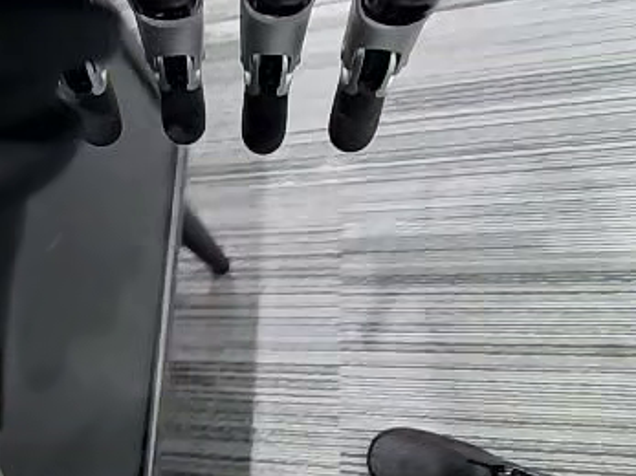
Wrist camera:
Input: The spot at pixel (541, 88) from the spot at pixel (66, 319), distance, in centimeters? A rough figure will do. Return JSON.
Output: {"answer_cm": 54}
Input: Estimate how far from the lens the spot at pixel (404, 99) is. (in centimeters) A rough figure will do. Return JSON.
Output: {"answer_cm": 67}
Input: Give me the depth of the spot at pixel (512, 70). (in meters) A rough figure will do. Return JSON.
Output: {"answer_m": 0.66}
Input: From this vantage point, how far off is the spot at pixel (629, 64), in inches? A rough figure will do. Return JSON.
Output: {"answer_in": 25}
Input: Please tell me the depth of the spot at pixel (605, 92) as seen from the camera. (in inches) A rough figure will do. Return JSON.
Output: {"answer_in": 25}
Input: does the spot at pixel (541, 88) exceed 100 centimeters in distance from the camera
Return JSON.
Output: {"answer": false}
